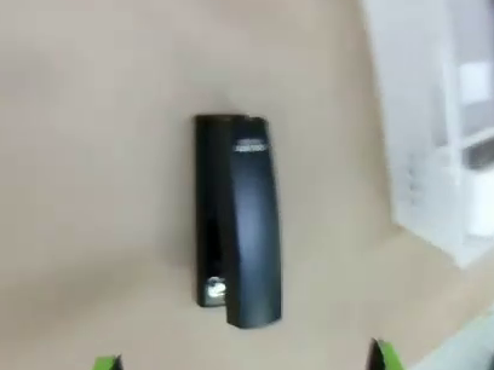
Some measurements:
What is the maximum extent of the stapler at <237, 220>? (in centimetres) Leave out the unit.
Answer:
11.5
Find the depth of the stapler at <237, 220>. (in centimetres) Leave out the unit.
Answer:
22.4
